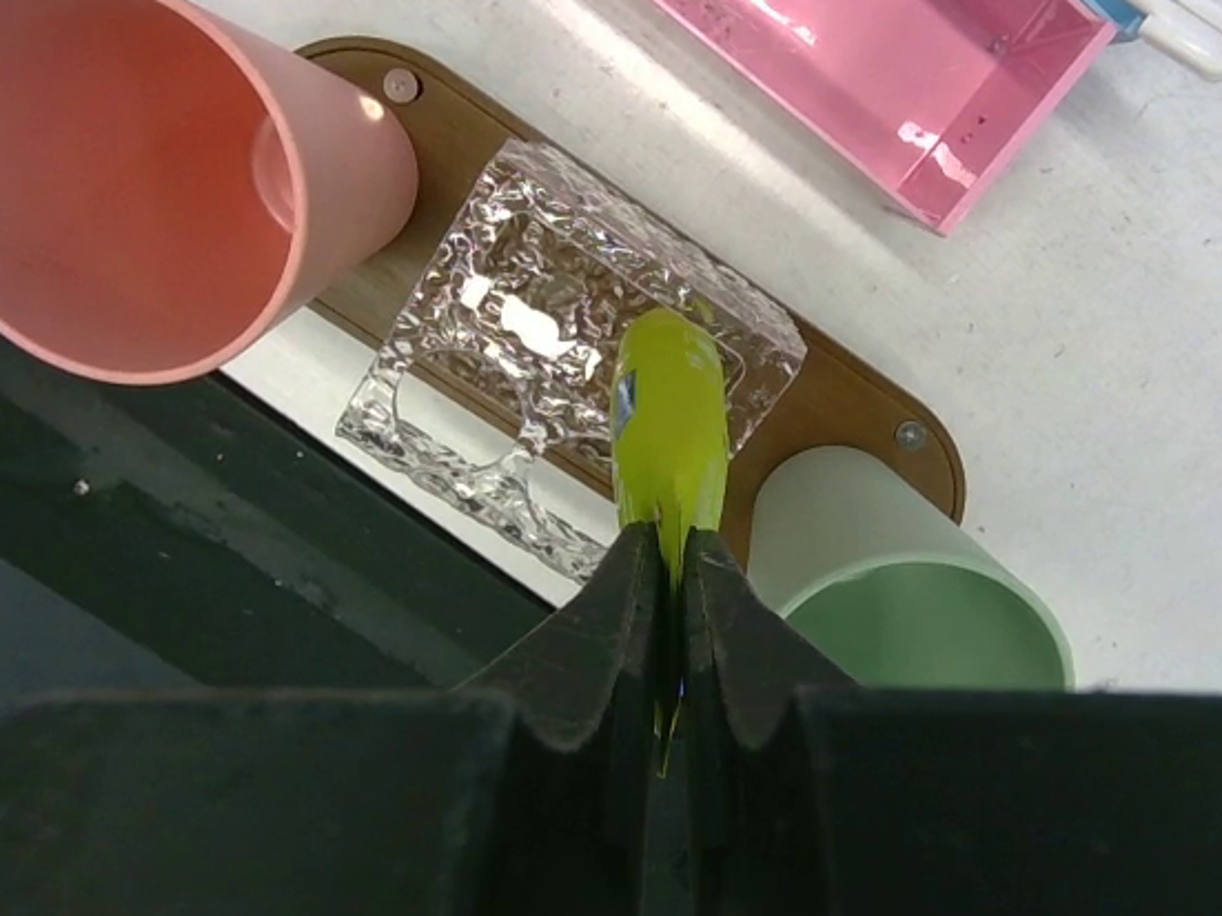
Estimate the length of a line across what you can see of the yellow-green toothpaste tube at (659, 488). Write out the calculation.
True size: about 2.0 cm
Endpoints: (615, 490), (724, 487)
Size in the image = sqrt((724 - 615)^2 + (490 - 487)^2) = 109 px
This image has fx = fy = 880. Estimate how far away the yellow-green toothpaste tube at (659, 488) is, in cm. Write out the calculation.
Distance from the camera = focal length * true size / size in the image = 880 * 2.0 / 109 = 16.1 cm
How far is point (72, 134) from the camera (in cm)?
22.1
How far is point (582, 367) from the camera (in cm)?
24.5
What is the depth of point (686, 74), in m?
0.320
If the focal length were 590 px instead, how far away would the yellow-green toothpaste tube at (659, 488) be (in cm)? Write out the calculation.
Distance from the camera = focal length * true size / size in the image = 590 * 2.0 / 109 = 10.8 cm
